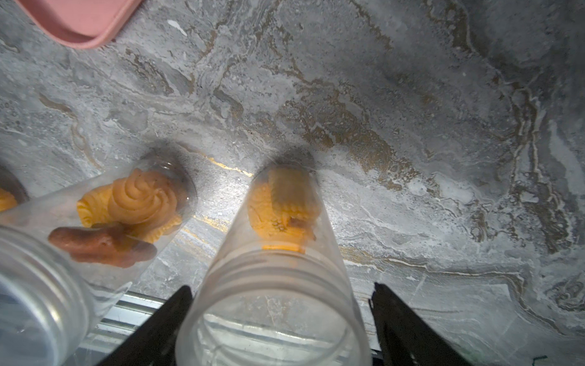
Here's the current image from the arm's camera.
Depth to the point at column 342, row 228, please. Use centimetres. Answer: Depth: 19.3cm.
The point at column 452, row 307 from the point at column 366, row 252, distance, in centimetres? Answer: That's roughly 10.8cm.
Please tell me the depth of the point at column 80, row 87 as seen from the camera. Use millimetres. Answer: I'd say 158mm.
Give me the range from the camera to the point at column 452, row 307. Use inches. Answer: 8.6in from the camera.
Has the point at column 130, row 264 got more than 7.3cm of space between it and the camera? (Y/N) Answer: Y
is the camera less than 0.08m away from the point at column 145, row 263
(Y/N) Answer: N
